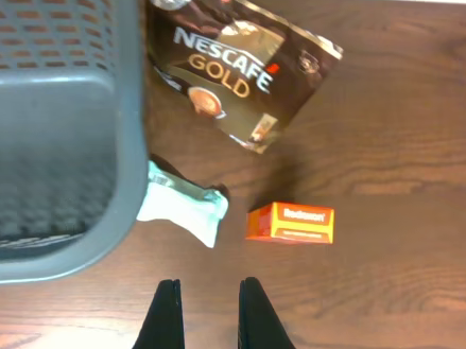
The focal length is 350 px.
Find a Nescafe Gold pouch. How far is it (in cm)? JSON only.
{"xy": [237, 66], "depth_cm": 40.2}
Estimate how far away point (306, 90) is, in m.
0.37
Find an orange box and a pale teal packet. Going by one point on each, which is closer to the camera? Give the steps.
Orange box: pixel (291, 222), depth ≈ 36.7 cm
Pale teal packet: pixel (184, 205), depth ≈ 46.5 cm
Compare the depths: 36.7 < 46.5
Closer: orange box
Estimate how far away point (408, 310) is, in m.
0.51
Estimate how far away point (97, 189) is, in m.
0.46
